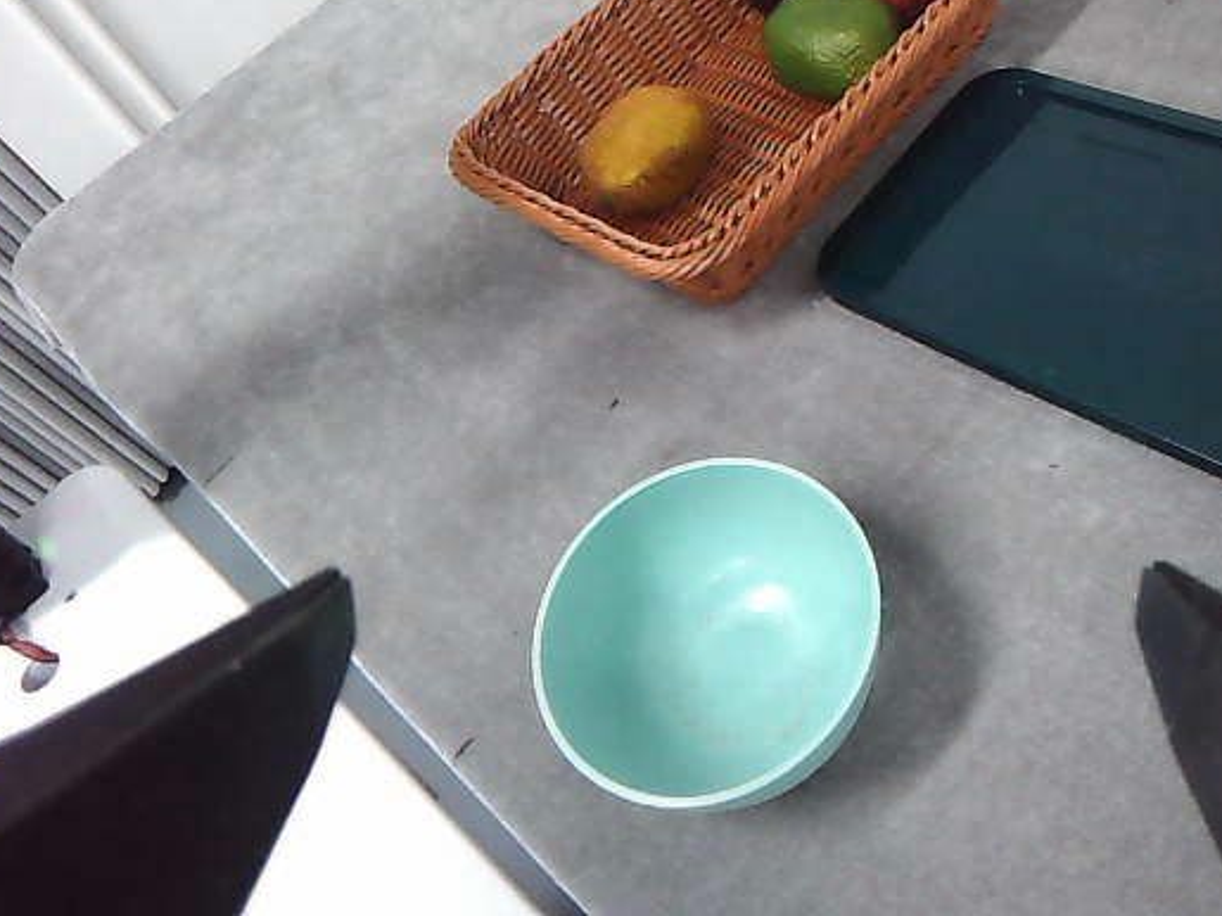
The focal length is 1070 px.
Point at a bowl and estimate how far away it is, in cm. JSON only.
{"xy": [708, 632], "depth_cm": 39.9}
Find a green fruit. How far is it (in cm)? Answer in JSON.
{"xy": [826, 34], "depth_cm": 52.4}
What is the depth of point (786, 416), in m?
0.460
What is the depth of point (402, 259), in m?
0.598
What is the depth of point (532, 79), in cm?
56.3
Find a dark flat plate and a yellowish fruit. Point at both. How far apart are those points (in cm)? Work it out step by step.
Dark flat plate: pixel (1178, 288), depth ≈ 44.0 cm
Yellowish fruit: pixel (646, 145), depth ≈ 51.5 cm
Offset in the image plane ≈ 23.6 cm
Depth offset = 51.5 - 44.0 = 7.5 cm
Distance = sqrt(offset in the image plane^2 + depth offset^2) = sqrt(23.6^2 + 7.5^2) = 24.8 cm
